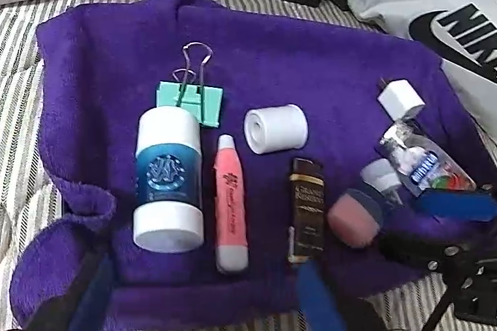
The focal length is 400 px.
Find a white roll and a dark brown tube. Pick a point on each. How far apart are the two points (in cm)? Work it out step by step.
White roll: at (276, 130), depth ≈ 24.6 cm
Dark brown tube: at (305, 210), depth ≈ 23.6 cm
Gap in the image plane ≈ 5.2 cm
Depth gap = 24.6 − 23.6 = 1.0 cm
Total distance = √(gap in the image plane² + depth gap²) = √(5.2² + 1.0²) = 5.3 cm
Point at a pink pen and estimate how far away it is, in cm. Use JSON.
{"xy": [230, 213], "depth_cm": 22.1}
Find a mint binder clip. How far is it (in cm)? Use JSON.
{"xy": [191, 96], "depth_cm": 25.5}
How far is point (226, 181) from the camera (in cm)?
23.2
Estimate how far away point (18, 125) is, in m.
0.24
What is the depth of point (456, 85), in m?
0.35
